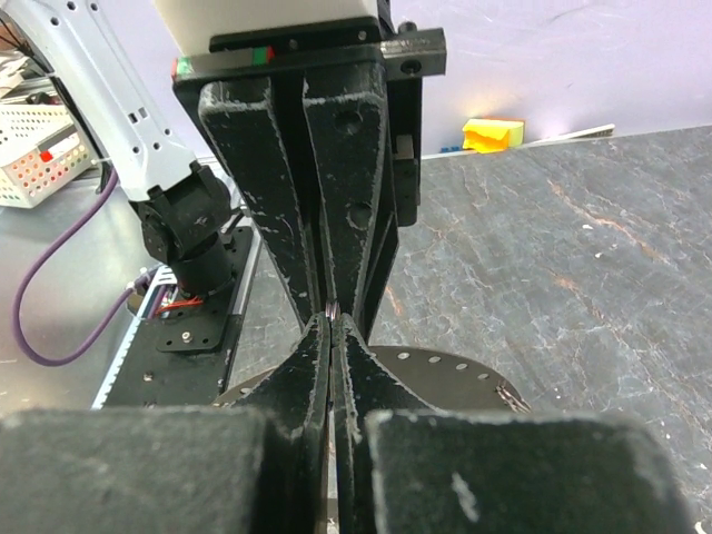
(1) Looking at this photo, is point [323, 286] farther from the camera than point [589, 327]? (yes/no)
Solution: No.
(2) So how far away from us is point [457, 347] in this picture (centimeters)? Roughly is fine.
Solution: 45 cm.
(3) I need the actual distance from point [589, 327] to point [117, 285], not the on-screen one. [centimeters] Roughly is fine.
Solution: 53 cm.
(4) Say the depth of point [117, 285]. [centimeters] Roughly is fine.
Solution: 58 cm.
(5) Please determine whether point [414, 208] is closer to the camera than point [638, 96]. (yes/no)
Solution: Yes.
(6) How far off is point [2, 388] from whoever took this picture (centimeters)? Roughly is fine.
Solution: 48 cm.
